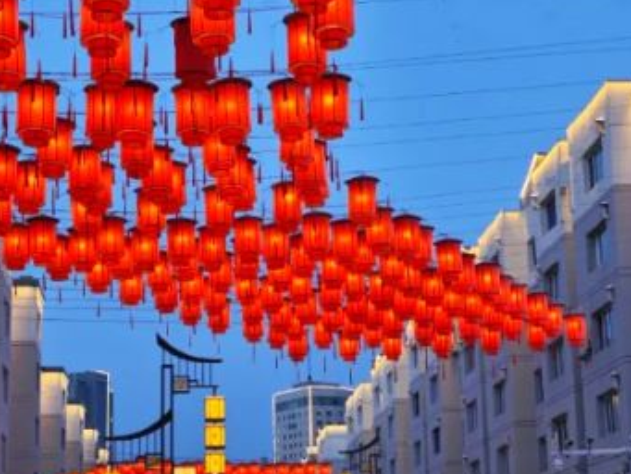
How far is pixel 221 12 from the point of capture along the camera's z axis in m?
17.2

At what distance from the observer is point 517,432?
2700 inches

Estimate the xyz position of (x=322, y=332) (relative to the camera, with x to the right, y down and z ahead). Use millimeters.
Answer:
(155, 2055, 31155)

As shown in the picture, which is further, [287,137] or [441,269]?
[441,269]

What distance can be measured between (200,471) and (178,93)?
4047 centimetres

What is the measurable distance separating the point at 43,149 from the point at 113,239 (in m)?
4.10

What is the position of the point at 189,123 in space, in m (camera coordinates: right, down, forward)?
(-1.80, -1.62, 20.65)

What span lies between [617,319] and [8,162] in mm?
35575

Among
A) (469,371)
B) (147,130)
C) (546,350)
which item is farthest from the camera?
(469,371)

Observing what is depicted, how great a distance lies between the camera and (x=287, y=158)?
849 inches

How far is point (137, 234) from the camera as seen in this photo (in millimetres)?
25302

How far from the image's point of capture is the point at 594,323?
57.2m

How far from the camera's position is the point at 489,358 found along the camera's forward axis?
73506 mm

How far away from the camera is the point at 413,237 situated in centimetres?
2767

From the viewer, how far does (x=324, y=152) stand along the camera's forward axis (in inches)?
906

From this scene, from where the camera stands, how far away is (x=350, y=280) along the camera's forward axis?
28461 millimetres

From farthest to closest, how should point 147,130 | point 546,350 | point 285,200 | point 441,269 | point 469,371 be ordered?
1. point 469,371
2. point 546,350
3. point 441,269
4. point 285,200
5. point 147,130

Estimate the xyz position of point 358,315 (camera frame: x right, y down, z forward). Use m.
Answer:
(0.88, 1.63, 30.05)

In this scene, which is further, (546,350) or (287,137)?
(546,350)

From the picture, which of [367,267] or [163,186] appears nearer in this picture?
[163,186]

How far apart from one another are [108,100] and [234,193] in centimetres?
344

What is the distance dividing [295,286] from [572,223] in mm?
34560

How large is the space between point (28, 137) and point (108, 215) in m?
5.02
